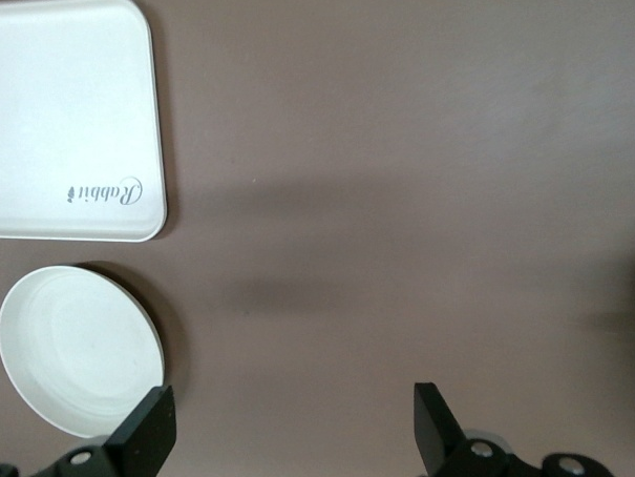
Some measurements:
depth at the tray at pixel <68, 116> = 390 millimetres.
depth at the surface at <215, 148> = 372 millimetres.
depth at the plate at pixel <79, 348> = 450 millimetres.
